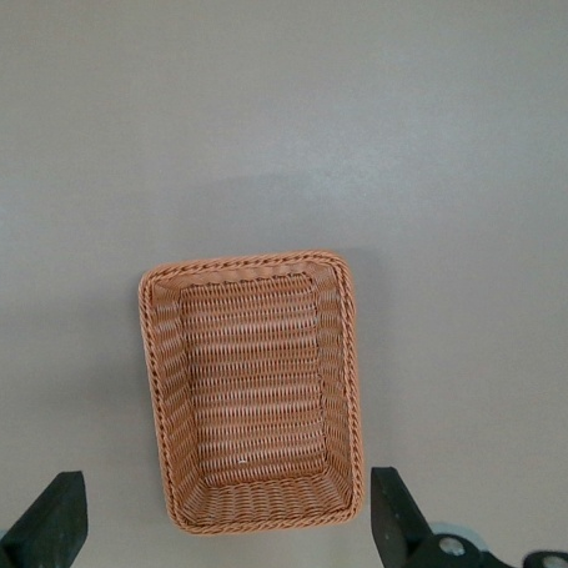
From the fingertips, how far forward (along the gripper axis) is the basket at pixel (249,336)?
A) 889 mm B) 442 mm
Answer:
B
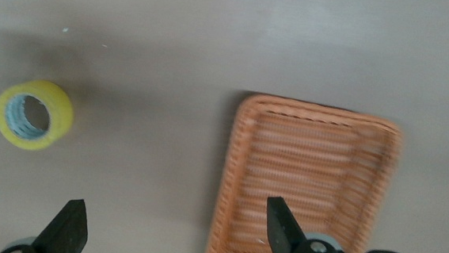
From the fingertips, how far forward (along the gripper axis) is the tape?
A) 599 mm B) 340 mm C) 193 mm D) 1055 mm
Answer:
B
